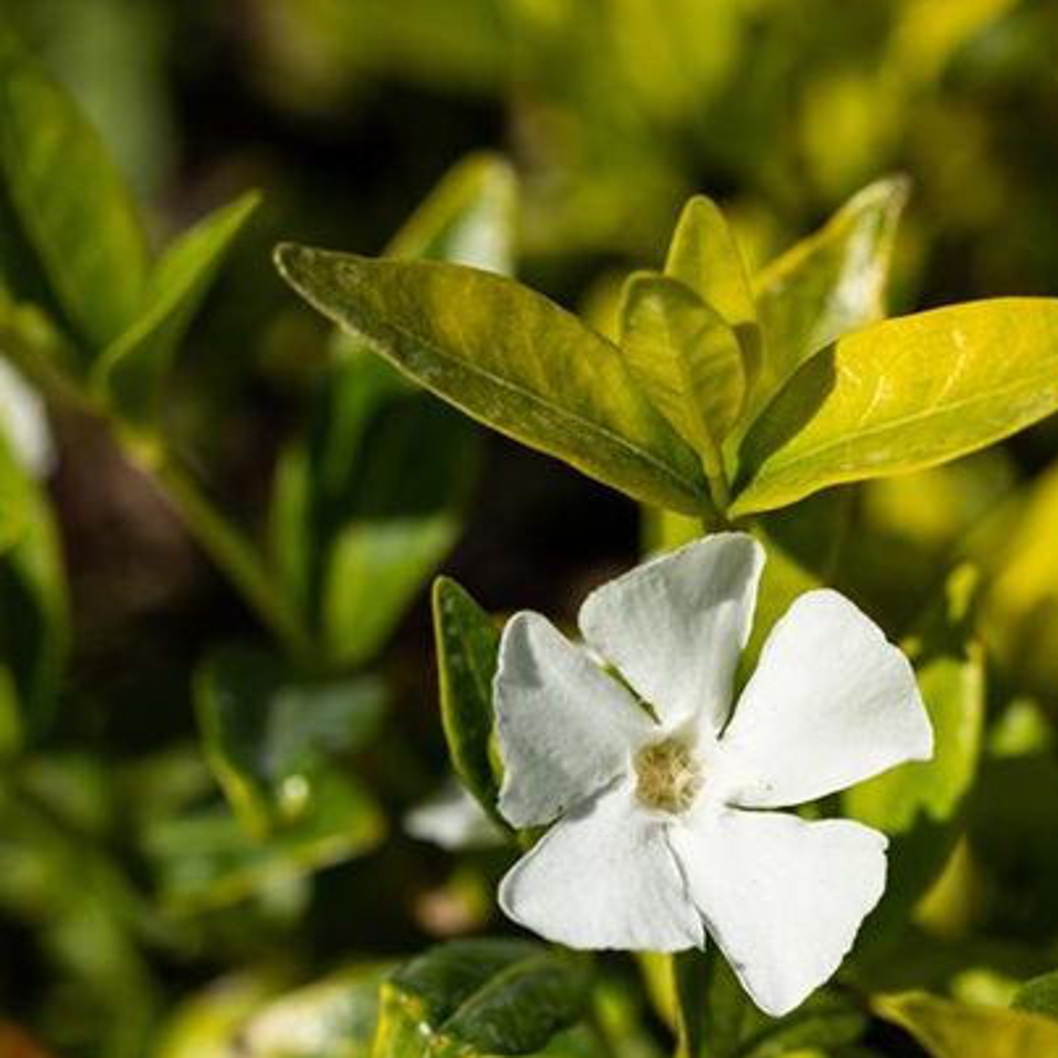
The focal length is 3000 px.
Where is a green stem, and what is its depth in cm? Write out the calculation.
Pixel: (221, 542)
Endpoints: (127, 431), (313, 657)
Span in pixels = √((313 - 127)² + (657 - 431)²) = 293 px
Actual span ≈ 2.2 cm
Depth = focal length × actual span / span in pixels = 3000 × 2.2 / 293 = 22.5 cm
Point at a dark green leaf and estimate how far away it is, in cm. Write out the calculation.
Pixel: (507, 363)
Endpoints: (282, 248), (702, 479)
Span in pixels = √((702 - 282)² + (479 - 248)²) = 479 px
Actual span ≈ 2.8 cm
Depth = focal length × actual span / span in pixels = 3000 × 2.8 / 479 = 17.5 cm
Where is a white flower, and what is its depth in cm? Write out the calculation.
Pixel: (699, 770)
Endpoints: (641, 571), (773, 1012)
Span in pixels = √((773 - 641)² + (1012 - 571)²) = 460 px
Actual span ≈ 2.7 cm
Depth = focal length × actual span / span in pixels = 3000 × 2.7 / 460 = 17.6 cm
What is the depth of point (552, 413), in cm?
17.4
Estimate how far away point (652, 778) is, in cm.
18.3
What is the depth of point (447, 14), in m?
0.318
